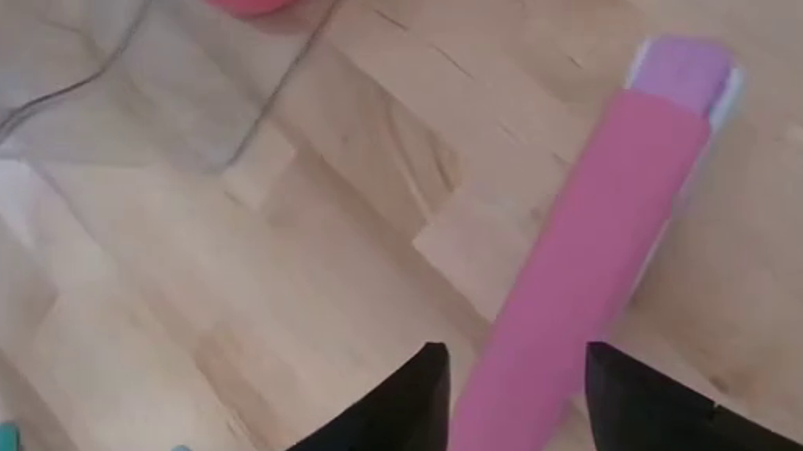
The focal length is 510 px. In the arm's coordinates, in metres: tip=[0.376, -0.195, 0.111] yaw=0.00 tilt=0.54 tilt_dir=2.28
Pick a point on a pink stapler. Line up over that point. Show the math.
Pink stapler: at (573, 321)
Where the gripper would land: (563, 352)
Error right in the picture ≈ 0.003 m
Error up in the picture ≈ 0.009 m
Picture right, in the arm's axes = (cos(yaw), sin(yaw)) = (cos(0.00), sin(0.00)) = (1.000, 0.000)
Picture up, in the arm's axes = (-sin(yaw), cos(yaw)) = (0.000, 1.000)
Move = error right × picture right + error up × picture up = 0.003 × (1.000, 0.000) + 0.009 × (0.000, 1.000) = (0.003, 0.009) m
Target = tip + move = (0.376, -0.195) + (0.003, 0.009) = (0.379, -0.186) m
Distance to move = √(0.003² + 0.009²) = 0.009 m
Lined up before the move (within 0.02 m)? 0.009 < 0.02, so yes
